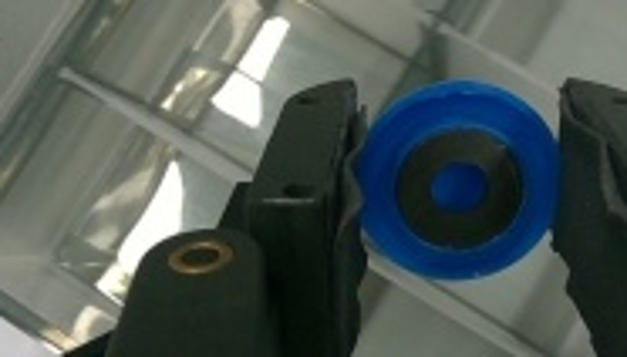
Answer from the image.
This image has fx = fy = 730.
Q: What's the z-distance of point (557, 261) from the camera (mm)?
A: 177 mm
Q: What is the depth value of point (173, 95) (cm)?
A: 20.1 cm
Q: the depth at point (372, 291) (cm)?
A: 18.6 cm
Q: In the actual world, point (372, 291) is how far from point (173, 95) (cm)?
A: 7.4 cm
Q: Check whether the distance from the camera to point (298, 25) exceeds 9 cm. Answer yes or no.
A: yes
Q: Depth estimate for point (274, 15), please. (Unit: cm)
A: 19.8 cm
